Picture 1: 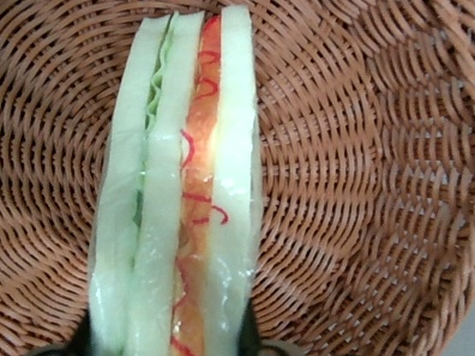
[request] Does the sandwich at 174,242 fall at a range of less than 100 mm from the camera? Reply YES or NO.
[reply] NO
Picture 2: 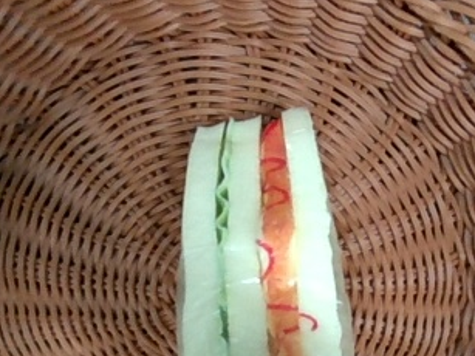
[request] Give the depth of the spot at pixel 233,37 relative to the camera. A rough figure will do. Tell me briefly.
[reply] About 248 mm from the camera.
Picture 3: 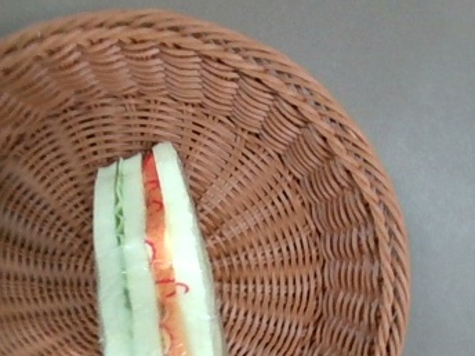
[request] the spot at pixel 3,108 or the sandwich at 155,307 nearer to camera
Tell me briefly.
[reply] Going with the sandwich at 155,307.
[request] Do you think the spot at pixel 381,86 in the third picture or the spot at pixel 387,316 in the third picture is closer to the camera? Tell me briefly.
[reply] The spot at pixel 387,316 in the third picture.
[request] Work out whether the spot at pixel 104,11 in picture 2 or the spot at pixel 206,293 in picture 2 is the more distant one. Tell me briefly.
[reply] The spot at pixel 104,11 in picture 2 is more distant.
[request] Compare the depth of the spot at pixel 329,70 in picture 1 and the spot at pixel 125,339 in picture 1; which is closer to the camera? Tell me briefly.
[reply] The spot at pixel 125,339 in picture 1 is in front.
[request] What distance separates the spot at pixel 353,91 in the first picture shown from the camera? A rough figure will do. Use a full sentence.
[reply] The spot at pixel 353,91 in the first picture shown sits about 216 mm away.
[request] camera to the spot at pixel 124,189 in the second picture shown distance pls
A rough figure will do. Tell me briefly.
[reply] Looks like 256 mm.
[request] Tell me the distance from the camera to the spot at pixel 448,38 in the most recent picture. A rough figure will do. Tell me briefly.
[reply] It's roughly 325 mm from the lens.
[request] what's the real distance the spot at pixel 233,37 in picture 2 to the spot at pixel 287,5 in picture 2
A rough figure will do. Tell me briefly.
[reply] Roughly 29 mm.
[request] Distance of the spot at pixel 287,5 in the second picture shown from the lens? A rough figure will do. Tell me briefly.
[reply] Maybe 228 mm.
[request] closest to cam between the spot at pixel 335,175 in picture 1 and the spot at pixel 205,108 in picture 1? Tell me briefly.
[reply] That's the spot at pixel 205,108 in picture 1.
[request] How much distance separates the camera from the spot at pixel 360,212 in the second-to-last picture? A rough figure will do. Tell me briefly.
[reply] Estimated at 248 mm.
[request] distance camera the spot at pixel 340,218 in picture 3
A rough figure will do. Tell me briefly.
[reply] It's roughly 298 mm from the lens.
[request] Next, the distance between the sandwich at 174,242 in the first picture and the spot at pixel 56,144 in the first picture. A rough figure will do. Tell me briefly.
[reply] Approximately 106 mm.
